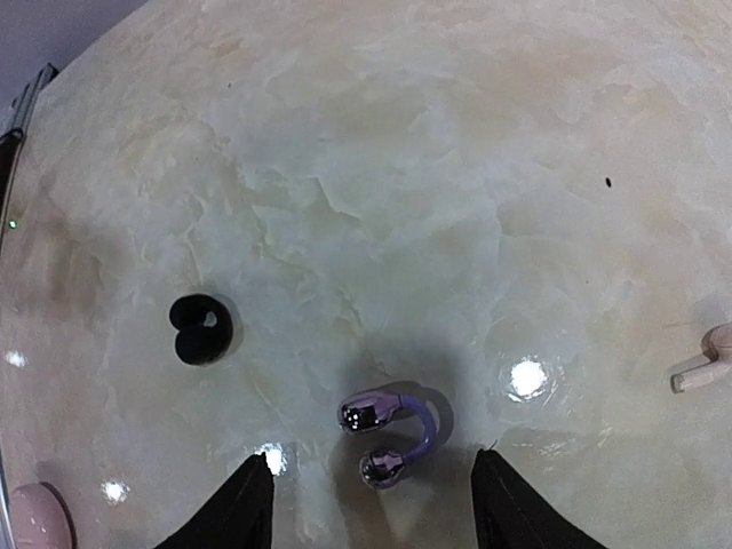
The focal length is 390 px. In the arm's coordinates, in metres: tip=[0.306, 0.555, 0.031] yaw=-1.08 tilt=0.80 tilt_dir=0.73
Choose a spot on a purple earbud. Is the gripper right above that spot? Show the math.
Purple earbud: at (367, 411)
Spot straight below the gripper: (382, 467)
Error right in the picture ≈ -0.002 m
Error up in the picture ≈ 0.017 m
Picture right, in the arm's axes = (cos(yaw), sin(yaw)) = (cos(-1.08), sin(-1.08)) = (0.471, -0.882)
Picture up, in the arm's axes = (-sin(yaw), cos(yaw)) = (0.882, 0.471)
Move = error right × picture right + error up × picture up = -0.002 × (0.471, -0.882) + 0.017 × (0.882, 0.471) = (0.014, 0.010) m
New position = tip + move = (0.306, 0.555) + (0.014, 0.010) = (0.320, 0.565) m
Distance to move = √(0.014² + 0.010²) = 0.017 m
Lined up (within 0.02 m)? 0.017 < 0.02, so yes
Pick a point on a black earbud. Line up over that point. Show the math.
Black earbud: at (199, 317)
Spot straight below the gripper: (382, 467)
Error right in the picture ≈ -0.066 m
Error up in the picture ≈ 0.049 m
Picture right, in the arm's axes = (cos(yaw), sin(yaw)) = (cos(-1.08), sin(-1.08)) = (0.471, -0.882)
Picture up, in the arm's axes = (-sin(yaw), cos(yaw)) = (0.882, 0.471)
Move = error right × picture right + error up × picture up = -0.066 × (0.471, -0.882) + 0.049 × (0.882, 0.471) = (0.012, 0.081) m
New position = tip + move = (0.306, 0.555) + (0.012, 0.081) = (0.318, 0.636) m
Distance to move = √(0.012² + 0.081²) = 0.082 m
Lined up already (within 0.02 m)? 0.082 ≥ 0.02, so no
